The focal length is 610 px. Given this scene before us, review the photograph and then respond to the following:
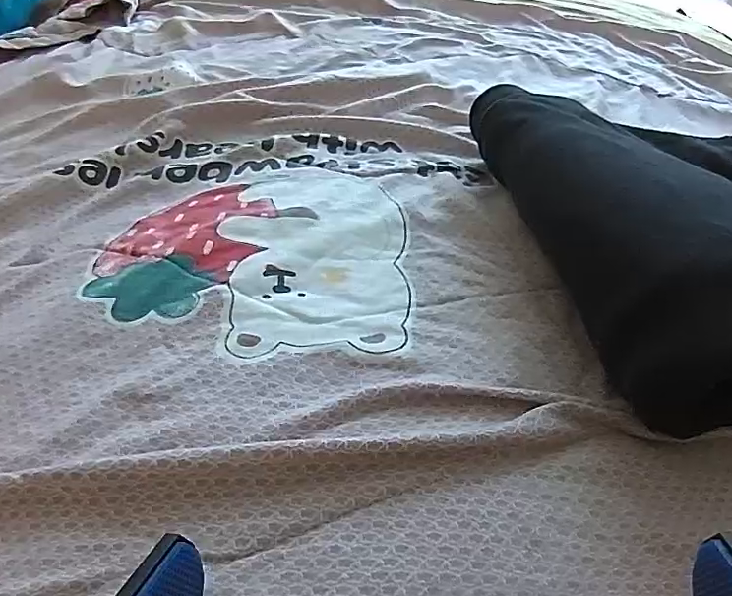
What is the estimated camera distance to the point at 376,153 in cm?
37.8

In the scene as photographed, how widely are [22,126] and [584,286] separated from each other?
41.3 cm

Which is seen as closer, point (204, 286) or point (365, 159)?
point (204, 286)

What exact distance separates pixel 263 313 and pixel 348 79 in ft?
0.882

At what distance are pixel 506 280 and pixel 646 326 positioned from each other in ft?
0.312

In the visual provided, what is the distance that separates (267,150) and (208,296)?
0.481ft

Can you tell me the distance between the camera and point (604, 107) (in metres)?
0.483

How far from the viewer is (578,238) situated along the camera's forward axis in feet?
0.762

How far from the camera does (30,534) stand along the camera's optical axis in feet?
0.486

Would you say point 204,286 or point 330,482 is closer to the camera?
point 330,482

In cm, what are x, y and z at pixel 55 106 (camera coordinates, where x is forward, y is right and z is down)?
(42.6, -25.1, -15.8)

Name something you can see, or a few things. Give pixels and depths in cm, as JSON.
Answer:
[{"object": "pink strawberry-print bedspread", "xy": [345, 496], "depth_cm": 16.9}, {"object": "folded black garment", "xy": [710, 270], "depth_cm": 18.0}]

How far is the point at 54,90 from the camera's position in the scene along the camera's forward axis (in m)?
0.440

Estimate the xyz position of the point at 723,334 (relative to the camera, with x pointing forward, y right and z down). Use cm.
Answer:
(16.9, 11.3, 0.9)

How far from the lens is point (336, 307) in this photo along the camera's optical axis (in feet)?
0.816

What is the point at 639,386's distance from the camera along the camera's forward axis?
18.2cm

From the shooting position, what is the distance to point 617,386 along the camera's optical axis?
8.00 inches

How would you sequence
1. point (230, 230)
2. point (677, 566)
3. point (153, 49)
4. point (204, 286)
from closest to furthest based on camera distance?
point (677, 566) < point (204, 286) < point (230, 230) < point (153, 49)
